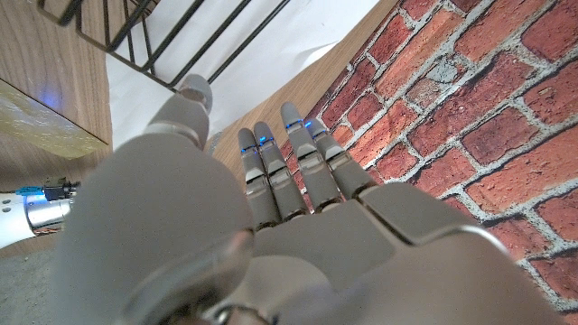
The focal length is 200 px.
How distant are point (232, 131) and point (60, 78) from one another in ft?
1.063

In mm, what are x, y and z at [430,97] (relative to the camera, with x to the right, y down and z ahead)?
(293, -131, 405)

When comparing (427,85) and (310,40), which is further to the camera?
(427,85)

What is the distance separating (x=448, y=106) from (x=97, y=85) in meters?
0.597

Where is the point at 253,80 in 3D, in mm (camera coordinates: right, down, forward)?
(-24, -61, 154)

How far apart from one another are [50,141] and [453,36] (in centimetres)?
73.2

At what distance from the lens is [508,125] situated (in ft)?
1.095

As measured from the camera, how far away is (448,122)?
389 mm

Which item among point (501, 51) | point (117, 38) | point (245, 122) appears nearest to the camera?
point (117, 38)

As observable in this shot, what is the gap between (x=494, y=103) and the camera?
34.5 centimetres

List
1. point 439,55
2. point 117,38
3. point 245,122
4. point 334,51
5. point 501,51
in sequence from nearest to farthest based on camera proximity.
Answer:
point 117,38
point 501,51
point 439,55
point 334,51
point 245,122

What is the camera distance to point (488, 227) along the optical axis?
14.26 inches

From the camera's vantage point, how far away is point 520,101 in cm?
32.4

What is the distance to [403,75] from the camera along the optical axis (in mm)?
442

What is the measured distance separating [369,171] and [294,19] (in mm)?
441

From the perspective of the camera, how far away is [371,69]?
491 mm

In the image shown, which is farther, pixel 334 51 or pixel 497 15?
pixel 334 51

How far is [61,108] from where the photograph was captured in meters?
0.300

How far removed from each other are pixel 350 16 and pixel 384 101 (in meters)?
0.399

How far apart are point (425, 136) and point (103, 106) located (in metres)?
0.590

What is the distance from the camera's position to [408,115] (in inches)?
17.23

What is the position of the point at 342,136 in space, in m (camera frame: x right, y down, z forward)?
(0.162, -0.079, 0.562)

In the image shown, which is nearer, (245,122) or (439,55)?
(439,55)
